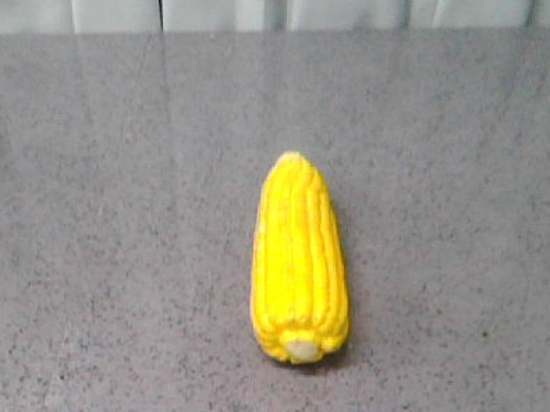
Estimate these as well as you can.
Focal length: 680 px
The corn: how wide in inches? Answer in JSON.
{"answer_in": 1.9}
